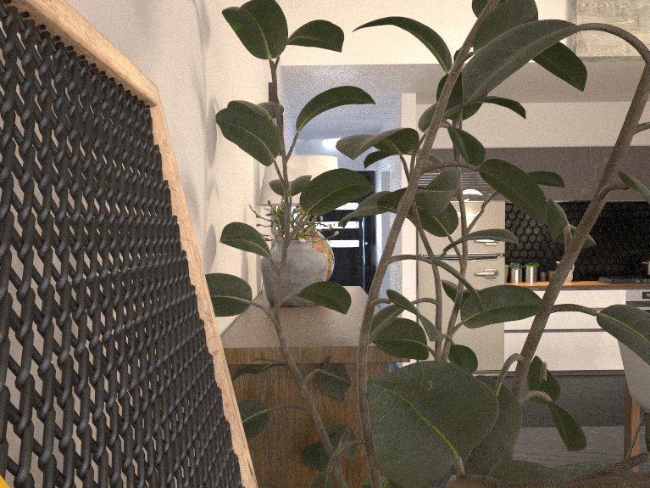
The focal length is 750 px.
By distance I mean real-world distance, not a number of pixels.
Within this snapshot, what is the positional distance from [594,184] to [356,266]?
13.2ft

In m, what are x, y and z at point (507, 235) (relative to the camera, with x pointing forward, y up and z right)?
(1.39, 0.01, 0.34)

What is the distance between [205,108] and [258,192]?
158 cm

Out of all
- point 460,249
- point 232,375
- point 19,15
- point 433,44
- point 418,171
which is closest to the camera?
point 19,15

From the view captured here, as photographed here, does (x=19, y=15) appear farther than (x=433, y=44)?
No

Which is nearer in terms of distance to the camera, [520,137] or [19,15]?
[19,15]

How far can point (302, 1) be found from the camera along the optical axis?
5950 mm

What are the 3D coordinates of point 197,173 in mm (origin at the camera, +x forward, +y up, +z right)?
(1634, 151, -275)

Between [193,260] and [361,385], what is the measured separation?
1.52 feet

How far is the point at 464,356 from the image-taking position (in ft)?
5.10

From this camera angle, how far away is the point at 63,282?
44 cm

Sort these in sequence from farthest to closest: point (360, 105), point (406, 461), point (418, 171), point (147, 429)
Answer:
point (360, 105) > point (418, 171) > point (406, 461) > point (147, 429)

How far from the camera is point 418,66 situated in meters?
6.07

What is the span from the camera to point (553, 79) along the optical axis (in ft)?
21.9

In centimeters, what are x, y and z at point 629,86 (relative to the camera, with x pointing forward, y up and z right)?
(708, 144, 280)

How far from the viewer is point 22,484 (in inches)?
12.8

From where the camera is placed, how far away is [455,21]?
5.97 m

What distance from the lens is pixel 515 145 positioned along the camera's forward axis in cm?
787

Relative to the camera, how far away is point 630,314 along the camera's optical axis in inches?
34.7

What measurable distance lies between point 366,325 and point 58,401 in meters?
0.83

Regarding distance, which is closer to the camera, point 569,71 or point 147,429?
point 147,429

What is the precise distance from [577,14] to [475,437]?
19.0 feet

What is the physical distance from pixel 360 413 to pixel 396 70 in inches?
207
